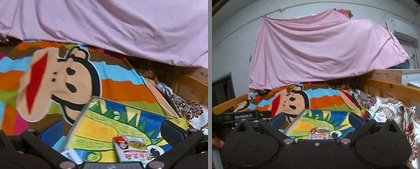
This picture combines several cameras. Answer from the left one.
The distance from the camera to the shallow box located at (x=90, y=126) is 429 millimetres.
Compared with the white-and-red snack packet located at (x=131, y=151), the point at (x=162, y=65) is farther from the lens by 537 millimetres.
The camera depth at the point at (x=139, y=46) is 665 millimetres.
By my estimate, the point at (x=112, y=83) is 563 millimetres from the camera.
The actual distance between the point at (x=112, y=83) and the striped blanket located at (x=121, y=89) is close to 41 millimetres.
By my estimate, the point at (x=38, y=12) is 644 millimetres from the camera.
